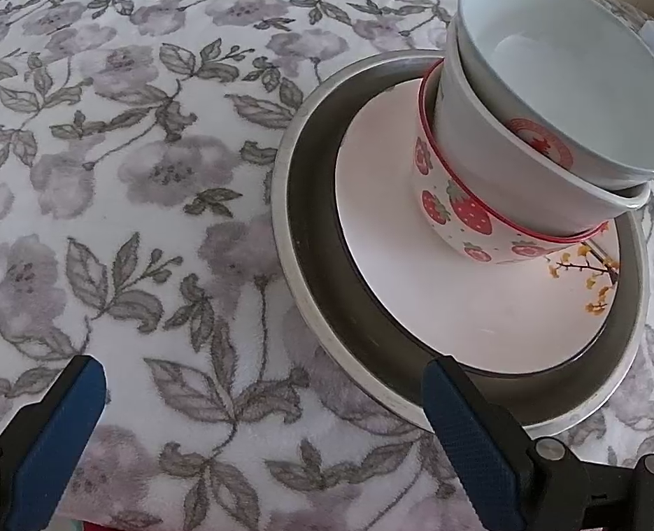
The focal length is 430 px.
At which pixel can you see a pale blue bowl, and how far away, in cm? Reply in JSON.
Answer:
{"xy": [569, 92], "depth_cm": 16.0}

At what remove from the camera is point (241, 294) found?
0.238 meters

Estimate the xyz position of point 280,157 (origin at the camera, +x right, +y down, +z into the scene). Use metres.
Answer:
(-0.022, -0.053, 0.204)

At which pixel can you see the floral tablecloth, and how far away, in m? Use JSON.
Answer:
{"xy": [66, 181], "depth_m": 0.251}

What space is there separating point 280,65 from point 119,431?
0.933 ft

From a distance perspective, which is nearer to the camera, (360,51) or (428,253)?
(428,253)

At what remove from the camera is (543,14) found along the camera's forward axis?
6.36 inches

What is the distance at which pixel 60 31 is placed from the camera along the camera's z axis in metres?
0.309

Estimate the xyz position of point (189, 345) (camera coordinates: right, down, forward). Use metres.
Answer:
(-0.074, 0.045, 0.223)

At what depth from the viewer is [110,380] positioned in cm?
20.8

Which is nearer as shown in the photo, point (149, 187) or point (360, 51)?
point (149, 187)

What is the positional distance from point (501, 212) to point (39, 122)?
32.5 centimetres

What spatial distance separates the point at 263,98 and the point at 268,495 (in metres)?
0.261

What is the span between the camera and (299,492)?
19.9 centimetres

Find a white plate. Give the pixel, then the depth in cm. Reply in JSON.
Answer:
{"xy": [387, 281], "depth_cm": 19.1}

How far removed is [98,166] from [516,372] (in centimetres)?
28.1

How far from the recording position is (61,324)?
0.215 m

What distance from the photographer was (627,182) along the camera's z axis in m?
0.126

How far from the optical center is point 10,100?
0.273 m

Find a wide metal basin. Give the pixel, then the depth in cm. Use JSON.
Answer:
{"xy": [310, 252], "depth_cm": 18.8}

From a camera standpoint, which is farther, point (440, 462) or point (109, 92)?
point (109, 92)

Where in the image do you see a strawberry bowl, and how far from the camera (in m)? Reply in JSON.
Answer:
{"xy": [457, 210], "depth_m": 0.180}
